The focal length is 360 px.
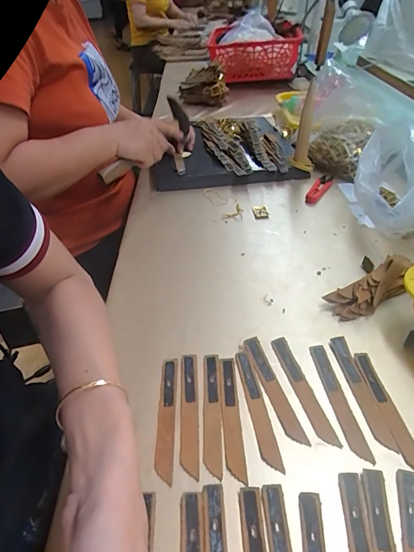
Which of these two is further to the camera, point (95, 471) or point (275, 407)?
point (275, 407)

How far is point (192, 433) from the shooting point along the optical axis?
1.101 ft

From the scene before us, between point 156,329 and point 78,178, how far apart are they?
1.022ft

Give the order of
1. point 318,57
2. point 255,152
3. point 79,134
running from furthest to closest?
point 318,57, point 255,152, point 79,134

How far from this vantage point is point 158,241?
56.4 cm

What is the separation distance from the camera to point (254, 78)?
108.1cm

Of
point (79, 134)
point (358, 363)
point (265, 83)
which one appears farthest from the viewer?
point (265, 83)

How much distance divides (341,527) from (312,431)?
0.076 metres

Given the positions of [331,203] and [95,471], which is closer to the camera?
[95,471]

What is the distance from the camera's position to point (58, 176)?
1.858 ft

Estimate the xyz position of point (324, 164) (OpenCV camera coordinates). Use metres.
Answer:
(0.232, -0.221, 0.711)

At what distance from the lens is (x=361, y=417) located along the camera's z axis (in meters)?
0.344

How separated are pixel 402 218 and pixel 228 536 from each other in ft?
1.432

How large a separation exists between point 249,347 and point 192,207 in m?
0.316

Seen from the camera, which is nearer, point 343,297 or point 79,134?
point 343,297

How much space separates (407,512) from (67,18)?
2.673 feet

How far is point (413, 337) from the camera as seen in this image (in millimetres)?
403

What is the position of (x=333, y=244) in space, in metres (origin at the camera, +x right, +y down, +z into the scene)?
(0.196, -0.049, 0.556)

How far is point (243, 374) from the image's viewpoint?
0.382m

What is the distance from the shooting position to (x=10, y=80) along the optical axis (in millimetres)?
459

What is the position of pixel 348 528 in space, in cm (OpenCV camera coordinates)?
(11.0, 19.6, 27.6)

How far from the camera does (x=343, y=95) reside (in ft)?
2.288

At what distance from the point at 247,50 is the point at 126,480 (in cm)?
116.8
